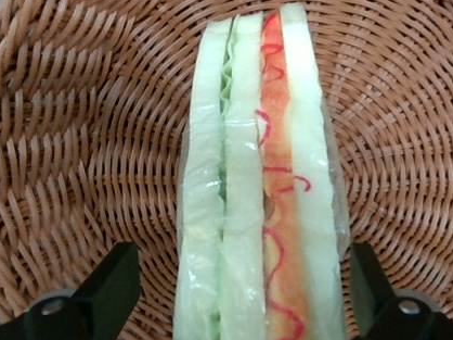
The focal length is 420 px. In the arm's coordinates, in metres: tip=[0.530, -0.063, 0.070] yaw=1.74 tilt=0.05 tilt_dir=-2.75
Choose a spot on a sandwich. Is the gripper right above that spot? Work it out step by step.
Sandwich: at (259, 214)
Going straight down, the gripper lands at: (247, 255)
Gap right in the image ≈ 0.007 m
Gap up in the image ≈ 0.028 m
Image right, in the arm's axes = (cos(yaw), sin(yaw)) = (cos(1.74), sin(1.74)) = (-0.168, 0.986)
Image up, in the arm's axes = (-sin(yaw), cos(yaw)) = (-0.986, -0.168)
Move = gap right × image right + gap up × image up = 0.007 × (-0.168, 0.986) + 0.028 × (-0.986, -0.168) = (-0.029, 0.002) m
Target = tip + move = (0.530, -0.063) + (-0.029, 0.002) = (0.501, -0.061) m
Distance to move = √((-0.029)² + 0.002²) = 0.029 m
Lined up (within 0.02 m)? 0.029 ≥ 0.02, so no
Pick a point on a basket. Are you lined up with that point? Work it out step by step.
Basket: at (449, 72)
Going straight down, the gripper lands at: (247, 255)
Gap right in the image ≈ 0.097 m
Gap up in the image ≈ 0.070 m
Image right, in the arm's axes = (cos(yaw), sin(yaw)) = (cos(1.74), sin(1.74)) = (-0.168, 0.986)
Image up, in the arm's axes = (-sin(yaw), cos(yaw)) = (-0.986, -0.168)
Move = gap right × image right + gap up × image up = 0.097 × (-0.168, 0.986) + 0.070 × (-0.986, -0.168) = (-0.085, 0.084) m
Target = tip + move = (0.530, -0.063) + (-0.085, 0.084) = (0.445, 0.021) m
Distance to move = √((-0.085)² + 0.084²) = 0.120 m
Lined up (within 0.02 m)? 0.120 ≥ 0.02, so no
